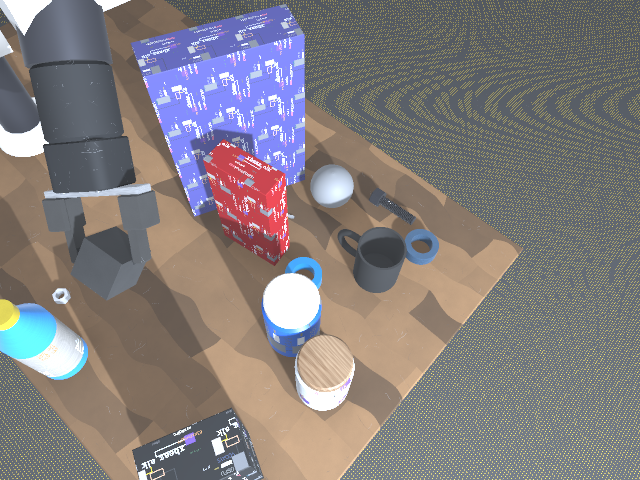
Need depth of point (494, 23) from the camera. Roughly 236.8 centimetres.
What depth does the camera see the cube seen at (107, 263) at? Roughly 40.3 centimetres.
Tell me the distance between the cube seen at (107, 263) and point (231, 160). 23.7 centimetres or so.
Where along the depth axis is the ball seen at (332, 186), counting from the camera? Somewhere near 73.7 centimetres.
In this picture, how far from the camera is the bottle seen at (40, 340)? The bottle seen at (40, 340) sits about 55.9 centimetres away.
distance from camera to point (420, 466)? Depth: 142.5 centimetres.
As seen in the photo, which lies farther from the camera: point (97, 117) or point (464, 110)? Point (464, 110) sits farther back.
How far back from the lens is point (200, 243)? Roughly 75.4 centimetres from the viewpoint.
